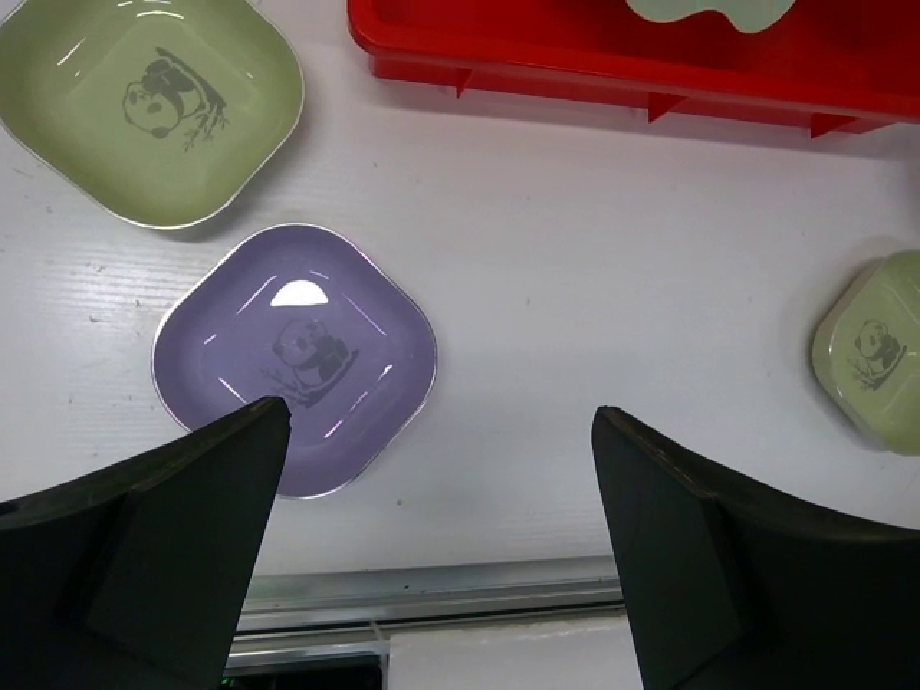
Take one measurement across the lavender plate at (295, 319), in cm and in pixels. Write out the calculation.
Real span ≈ 14.6 cm
Edges: (205, 277), (385, 445)
Span in the image = √((385 - 205)² + (445 - 277)²) = 246 px
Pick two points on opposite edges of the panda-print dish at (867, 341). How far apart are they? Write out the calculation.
Real span ≈ 13.2 cm
Edges: (866, 269), (866, 433)
Span in the image = 433 - 269 = 164 px
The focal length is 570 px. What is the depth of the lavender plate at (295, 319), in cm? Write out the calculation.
Distance from the camera = focal length × real span / span in the image = 570 × 14.6 / 246 = 33.8 cm
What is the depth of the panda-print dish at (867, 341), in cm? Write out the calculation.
Distance from the camera = focal length × real span / span in the image = 570 × 13.2 / 164 = 45.9 cm
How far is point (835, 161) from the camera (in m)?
0.459
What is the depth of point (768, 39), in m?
0.438
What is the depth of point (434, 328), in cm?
38.3
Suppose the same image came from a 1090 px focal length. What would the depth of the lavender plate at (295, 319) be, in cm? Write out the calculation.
Distance from the camera = focal length × real span / span in the image = 1090 × 14.6 / 246 = 64.7 cm
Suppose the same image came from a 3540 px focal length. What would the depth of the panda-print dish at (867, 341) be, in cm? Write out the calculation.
Distance from the camera = focal length × real span / span in the image = 3540 × 13.2 / 164 = 284.9 cm
